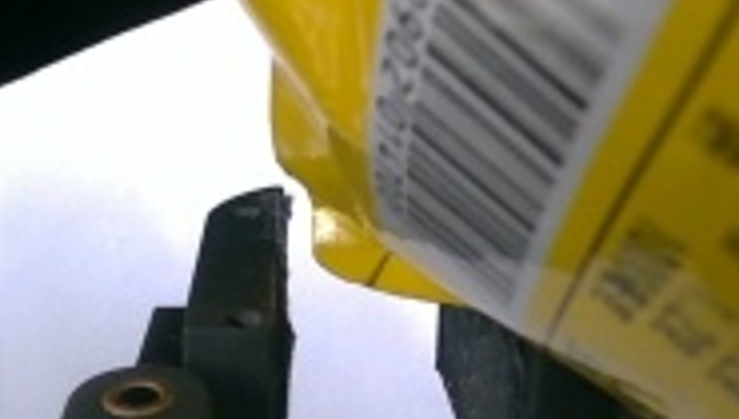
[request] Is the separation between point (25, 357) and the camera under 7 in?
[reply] No
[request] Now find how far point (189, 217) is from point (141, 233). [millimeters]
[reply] Looks like 18 mm.
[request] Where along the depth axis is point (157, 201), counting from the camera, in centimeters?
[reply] About 30.5 cm from the camera.
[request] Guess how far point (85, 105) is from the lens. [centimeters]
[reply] Maybe 34.8 cm.
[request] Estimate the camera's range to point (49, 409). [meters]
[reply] 0.253 m, roughly.
